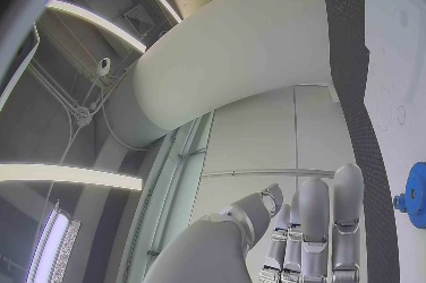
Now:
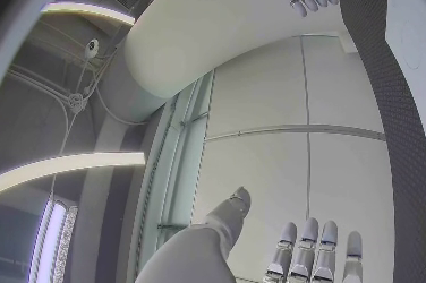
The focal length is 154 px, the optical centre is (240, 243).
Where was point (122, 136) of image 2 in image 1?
[122, 159]
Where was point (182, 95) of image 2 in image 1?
[182, 130]
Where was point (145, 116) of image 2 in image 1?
[146, 143]
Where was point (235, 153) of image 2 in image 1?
[228, 191]
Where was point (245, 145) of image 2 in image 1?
[238, 184]
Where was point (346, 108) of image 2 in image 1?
[332, 153]
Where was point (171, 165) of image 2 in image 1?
[166, 195]
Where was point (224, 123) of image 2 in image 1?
[220, 162]
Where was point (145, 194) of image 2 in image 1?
[138, 219]
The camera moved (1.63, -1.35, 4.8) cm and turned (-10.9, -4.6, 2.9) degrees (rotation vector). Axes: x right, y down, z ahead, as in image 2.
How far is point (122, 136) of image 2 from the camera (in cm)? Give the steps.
In image 1: (122, 159)
Lens distortion: too large to triangulate
Depth: about 138.3 cm
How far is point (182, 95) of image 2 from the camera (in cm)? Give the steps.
In image 1: (182, 130)
Lens distortion: too large to triangulate
Depth: about 173.8 cm
